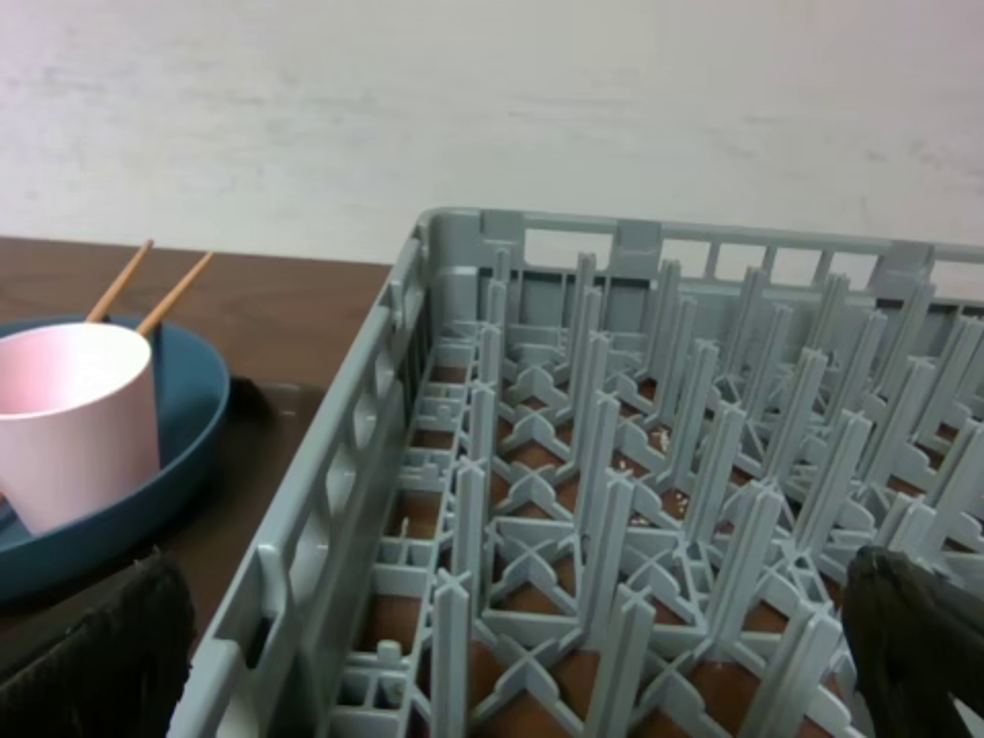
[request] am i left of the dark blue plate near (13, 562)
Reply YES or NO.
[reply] NO
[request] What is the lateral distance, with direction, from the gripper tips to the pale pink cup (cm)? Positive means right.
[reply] -21.1
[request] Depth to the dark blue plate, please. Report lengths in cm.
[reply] 24.9
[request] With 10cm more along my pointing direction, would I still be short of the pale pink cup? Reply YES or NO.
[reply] YES
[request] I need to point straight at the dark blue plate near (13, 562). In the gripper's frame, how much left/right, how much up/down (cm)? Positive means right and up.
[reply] (-18.6, -10.0)
